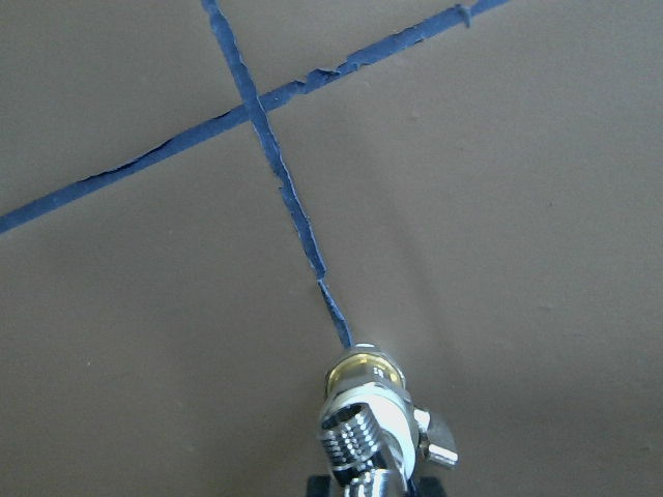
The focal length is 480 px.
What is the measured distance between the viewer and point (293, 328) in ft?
0.918

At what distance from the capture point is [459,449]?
0.894ft

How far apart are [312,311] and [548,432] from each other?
14.8 centimetres

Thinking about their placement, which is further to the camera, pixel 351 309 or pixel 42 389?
pixel 42 389

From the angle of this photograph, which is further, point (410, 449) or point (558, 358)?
point (558, 358)

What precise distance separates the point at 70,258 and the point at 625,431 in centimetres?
33.6

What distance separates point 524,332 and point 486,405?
1.82 inches

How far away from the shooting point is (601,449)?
26.3cm

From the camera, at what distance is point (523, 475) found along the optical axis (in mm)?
269

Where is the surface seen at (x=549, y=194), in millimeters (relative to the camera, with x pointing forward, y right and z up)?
(260, 118, 29)

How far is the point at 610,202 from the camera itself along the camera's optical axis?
0.257m

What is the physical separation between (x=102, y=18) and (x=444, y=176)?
0.222 meters

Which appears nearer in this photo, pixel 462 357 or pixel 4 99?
pixel 462 357

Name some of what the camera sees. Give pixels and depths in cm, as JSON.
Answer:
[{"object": "threaded pipe", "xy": [352, 441], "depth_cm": 16.4}, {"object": "small handle", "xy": [440, 451], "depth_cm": 20.3}]

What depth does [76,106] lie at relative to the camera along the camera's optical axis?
288 millimetres

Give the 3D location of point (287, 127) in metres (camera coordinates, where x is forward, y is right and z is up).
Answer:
(0.274, -0.026, 0.068)

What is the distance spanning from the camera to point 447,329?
0.886 feet

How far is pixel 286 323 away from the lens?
280mm
